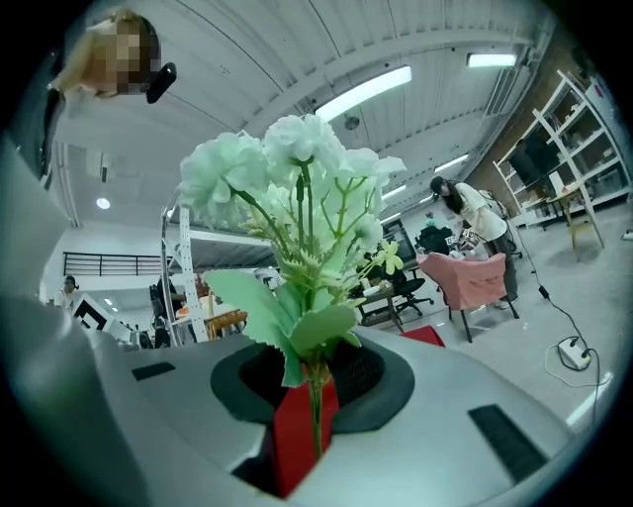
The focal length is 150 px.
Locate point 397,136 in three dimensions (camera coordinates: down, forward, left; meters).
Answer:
(-2.133, 2.211, -1.504)

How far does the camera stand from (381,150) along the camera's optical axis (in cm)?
251.5

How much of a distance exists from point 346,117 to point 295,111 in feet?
2.04

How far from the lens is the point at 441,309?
1612 mm

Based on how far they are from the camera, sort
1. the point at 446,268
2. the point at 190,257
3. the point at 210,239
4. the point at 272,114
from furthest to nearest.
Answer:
the point at 272,114
the point at 446,268
the point at 210,239
the point at 190,257

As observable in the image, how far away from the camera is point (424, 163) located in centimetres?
328.9

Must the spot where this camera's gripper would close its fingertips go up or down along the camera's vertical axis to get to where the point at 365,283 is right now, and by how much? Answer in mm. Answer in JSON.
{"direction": "down", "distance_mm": 357}

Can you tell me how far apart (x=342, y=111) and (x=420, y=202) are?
5.14 m

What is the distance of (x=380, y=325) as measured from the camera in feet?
6.81

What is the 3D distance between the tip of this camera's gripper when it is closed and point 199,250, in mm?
1053

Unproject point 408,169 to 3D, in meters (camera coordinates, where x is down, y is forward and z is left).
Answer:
(-2.196, 3.446, -2.525)

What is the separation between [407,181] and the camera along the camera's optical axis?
13.223 ft

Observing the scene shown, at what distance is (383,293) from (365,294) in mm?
218

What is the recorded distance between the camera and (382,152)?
2.55 m

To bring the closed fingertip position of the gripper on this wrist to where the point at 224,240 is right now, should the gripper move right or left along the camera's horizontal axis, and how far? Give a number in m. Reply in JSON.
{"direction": "left", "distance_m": 0.591}

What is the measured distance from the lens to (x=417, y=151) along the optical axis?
2719 millimetres

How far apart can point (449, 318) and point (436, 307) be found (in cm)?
44.0

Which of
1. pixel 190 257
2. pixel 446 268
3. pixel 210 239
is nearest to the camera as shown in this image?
pixel 190 257

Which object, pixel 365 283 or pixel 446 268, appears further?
pixel 365 283

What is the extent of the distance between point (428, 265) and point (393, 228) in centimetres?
465.8

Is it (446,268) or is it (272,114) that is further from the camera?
(272,114)

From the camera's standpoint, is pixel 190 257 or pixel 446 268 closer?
pixel 190 257

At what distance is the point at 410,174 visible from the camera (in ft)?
12.23

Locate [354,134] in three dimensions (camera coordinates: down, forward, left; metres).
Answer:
(-1.856, 2.016, -0.603)

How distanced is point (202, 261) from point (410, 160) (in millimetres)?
4493

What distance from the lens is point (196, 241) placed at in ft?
2.36

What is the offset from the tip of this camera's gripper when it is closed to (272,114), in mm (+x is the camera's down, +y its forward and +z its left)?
(-1467, 1105, 457)
